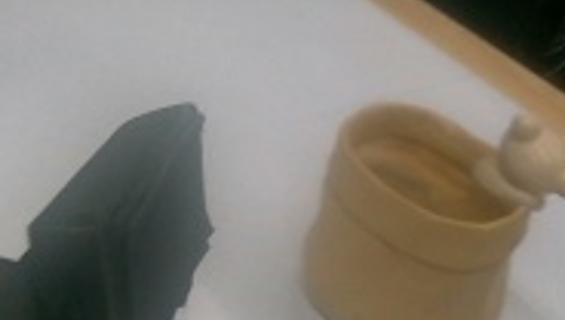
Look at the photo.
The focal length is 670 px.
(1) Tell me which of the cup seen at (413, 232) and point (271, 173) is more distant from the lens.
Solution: point (271, 173)
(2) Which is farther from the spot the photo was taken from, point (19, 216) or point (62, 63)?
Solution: point (62, 63)
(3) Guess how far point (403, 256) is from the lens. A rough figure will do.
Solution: 0.23 m
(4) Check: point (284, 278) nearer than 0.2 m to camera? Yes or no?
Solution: no
